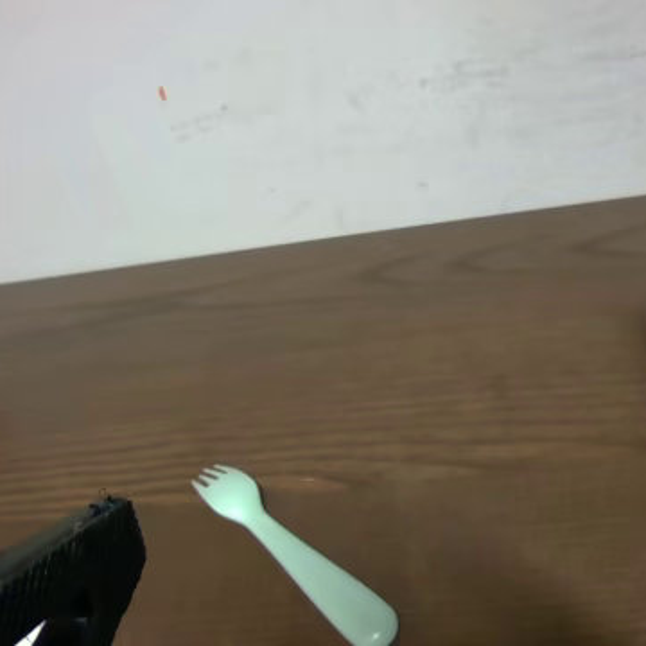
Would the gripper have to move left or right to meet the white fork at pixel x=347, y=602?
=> left
